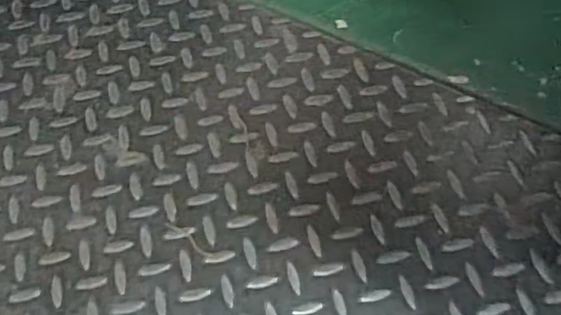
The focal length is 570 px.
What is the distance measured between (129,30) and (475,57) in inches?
16.16

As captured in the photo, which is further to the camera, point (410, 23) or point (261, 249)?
point (410, 23)

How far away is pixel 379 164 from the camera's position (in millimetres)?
581

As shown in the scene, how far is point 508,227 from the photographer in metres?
0.548

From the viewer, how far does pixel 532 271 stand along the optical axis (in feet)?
1.730

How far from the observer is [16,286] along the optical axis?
1.768 feet

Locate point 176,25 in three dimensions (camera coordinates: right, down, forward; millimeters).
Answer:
(-127, -161, 676)

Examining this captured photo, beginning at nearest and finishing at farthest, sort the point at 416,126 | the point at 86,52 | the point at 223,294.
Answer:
the point at 223,294
the point at 416,126
the point at 86,52

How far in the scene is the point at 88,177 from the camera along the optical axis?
23.08 inches

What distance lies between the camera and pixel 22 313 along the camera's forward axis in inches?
20.77

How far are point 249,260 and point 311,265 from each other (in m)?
0.059

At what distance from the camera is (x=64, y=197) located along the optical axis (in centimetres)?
57.7

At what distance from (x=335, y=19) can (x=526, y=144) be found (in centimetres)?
25.7

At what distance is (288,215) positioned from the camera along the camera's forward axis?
56.0 centimetres

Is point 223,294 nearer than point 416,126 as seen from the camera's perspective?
Yes

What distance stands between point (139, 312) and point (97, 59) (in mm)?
300

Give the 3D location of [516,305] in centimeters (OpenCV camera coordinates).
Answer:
(20.6, 12.8, 51.5)

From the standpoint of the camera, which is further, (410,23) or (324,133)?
(410,23)

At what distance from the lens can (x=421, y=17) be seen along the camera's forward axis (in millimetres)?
669

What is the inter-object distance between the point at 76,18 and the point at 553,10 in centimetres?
57.9

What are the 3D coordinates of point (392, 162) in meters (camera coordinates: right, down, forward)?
(0.114, 0.004, 0.581)

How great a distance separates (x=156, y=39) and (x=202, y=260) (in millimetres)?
278

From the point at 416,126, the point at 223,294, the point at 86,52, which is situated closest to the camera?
the point at 223,294
